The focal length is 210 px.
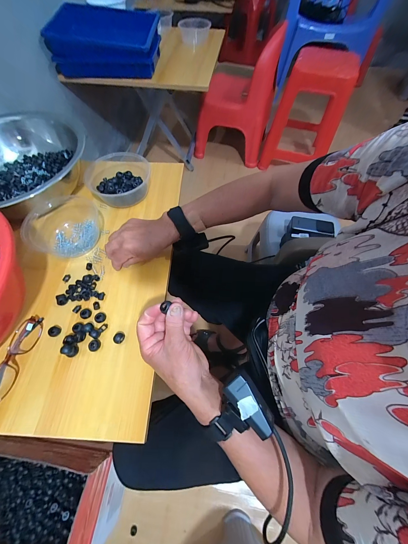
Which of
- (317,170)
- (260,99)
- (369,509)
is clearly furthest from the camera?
(260,99)

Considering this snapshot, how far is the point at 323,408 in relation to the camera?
215 millimetres

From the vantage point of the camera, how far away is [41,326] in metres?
0.357

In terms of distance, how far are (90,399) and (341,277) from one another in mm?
384

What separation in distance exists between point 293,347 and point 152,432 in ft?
0.979

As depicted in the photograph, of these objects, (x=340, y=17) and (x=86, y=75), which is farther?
(x=340, y=17)

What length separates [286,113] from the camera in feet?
3.492

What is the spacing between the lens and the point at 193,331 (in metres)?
0.844

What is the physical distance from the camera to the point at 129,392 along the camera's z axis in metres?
0.320

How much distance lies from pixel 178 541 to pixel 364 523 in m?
0.690

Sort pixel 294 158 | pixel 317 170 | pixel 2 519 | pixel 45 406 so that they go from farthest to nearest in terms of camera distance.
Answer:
pixel 294 158, pixel 2 519, pixel 45 406, pixel 317 170

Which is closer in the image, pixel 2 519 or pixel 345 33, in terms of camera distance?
pixel 2 519

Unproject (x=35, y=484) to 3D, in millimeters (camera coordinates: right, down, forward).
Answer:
(-393, 495, 490)

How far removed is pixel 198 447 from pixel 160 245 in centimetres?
36.2

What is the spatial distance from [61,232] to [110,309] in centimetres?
21.4

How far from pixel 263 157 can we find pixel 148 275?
1176mm

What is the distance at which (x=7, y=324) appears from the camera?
0.346m

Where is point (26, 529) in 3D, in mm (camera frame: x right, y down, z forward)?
(-388, 563, 460)

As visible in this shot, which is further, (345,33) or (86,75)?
(345,33)

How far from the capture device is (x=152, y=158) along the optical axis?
4.452 feet

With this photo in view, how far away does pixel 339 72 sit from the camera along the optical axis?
907mm

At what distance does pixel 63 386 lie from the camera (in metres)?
0.328

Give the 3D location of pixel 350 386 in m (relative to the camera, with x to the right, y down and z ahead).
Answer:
(0.136, 0.107, 0.196)
